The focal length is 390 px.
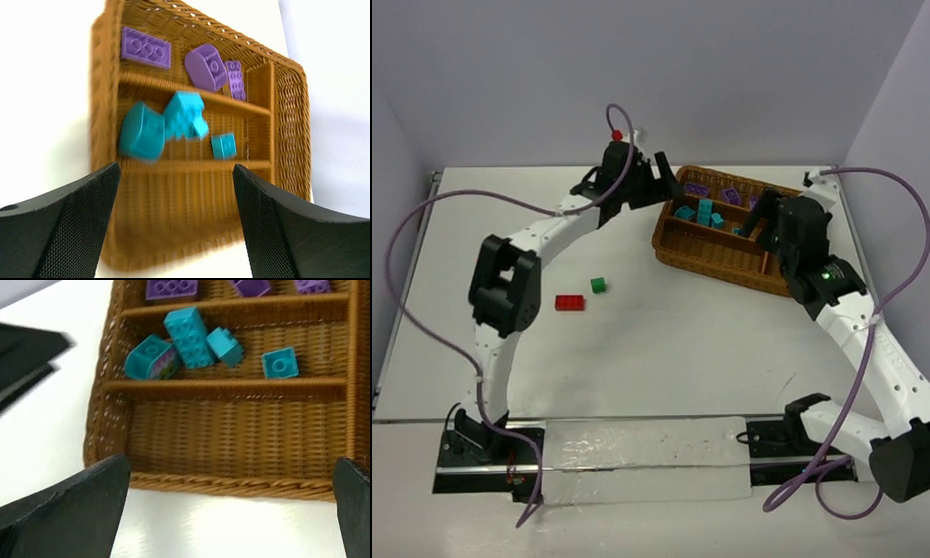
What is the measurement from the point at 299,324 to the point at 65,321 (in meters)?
0.333

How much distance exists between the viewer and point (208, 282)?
479 mm

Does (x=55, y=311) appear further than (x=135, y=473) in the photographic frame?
Yes

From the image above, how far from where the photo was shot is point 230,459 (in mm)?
407

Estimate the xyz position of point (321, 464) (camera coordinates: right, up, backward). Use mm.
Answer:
(132, -44, -366)

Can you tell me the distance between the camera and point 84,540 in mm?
116

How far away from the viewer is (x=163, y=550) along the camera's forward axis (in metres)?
0.422

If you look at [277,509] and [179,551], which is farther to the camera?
[179,551]

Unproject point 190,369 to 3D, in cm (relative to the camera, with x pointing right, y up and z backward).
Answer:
(0.7, 5.7, -45.8)

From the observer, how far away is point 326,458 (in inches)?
14.38

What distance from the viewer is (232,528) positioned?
0.394 metres

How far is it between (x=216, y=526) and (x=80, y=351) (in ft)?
0.983

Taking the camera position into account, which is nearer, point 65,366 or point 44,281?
point 65,366

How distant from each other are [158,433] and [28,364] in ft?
0.593

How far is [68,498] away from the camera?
0.350 feet

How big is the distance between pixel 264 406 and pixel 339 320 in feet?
0.388

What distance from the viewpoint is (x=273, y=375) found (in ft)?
1.288

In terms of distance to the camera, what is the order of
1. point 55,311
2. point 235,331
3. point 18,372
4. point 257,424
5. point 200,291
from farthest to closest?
point 55,311
point 200,291
point 235,331
point 257,424
point 18,372

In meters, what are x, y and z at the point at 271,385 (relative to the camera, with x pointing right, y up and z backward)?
(0.080, 0.031, -0.357)

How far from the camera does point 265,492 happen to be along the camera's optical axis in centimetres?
32.9

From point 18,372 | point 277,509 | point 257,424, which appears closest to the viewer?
point 18,372

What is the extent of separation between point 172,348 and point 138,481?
0.490ft

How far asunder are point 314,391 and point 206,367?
0.453 ft
